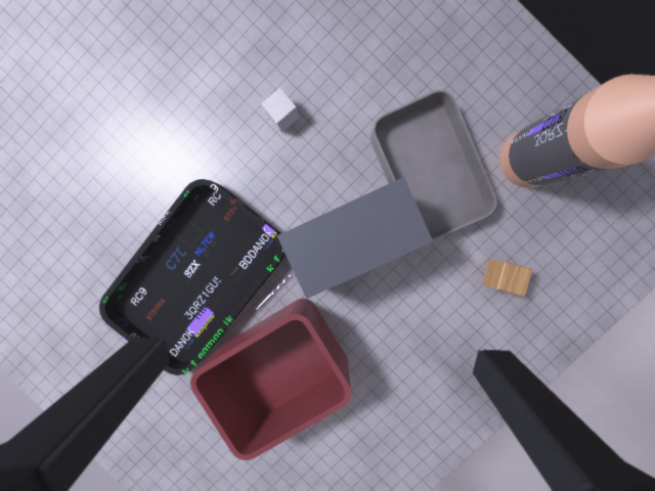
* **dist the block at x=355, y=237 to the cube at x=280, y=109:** 5.9 inches.
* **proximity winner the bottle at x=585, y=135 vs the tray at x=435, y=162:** The bottle.
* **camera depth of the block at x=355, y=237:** 8.6 inches.
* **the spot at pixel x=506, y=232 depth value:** 11.2 inches.
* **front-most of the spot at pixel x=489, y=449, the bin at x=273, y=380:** The bin at x=273, y=380.
